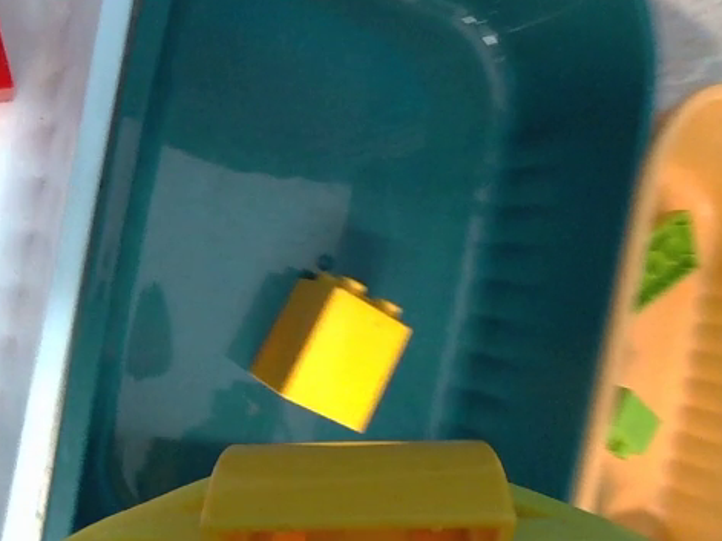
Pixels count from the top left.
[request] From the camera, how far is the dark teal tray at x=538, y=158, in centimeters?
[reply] 23.7 cm.
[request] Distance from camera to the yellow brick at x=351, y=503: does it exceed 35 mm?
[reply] Yes.
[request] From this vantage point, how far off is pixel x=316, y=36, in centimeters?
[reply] 21.1 cm.
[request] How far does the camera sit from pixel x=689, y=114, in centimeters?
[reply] 21.2 cm.
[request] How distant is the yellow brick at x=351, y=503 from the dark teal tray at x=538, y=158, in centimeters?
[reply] 20.1 cm.
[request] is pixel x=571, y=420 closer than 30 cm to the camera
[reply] Yes.
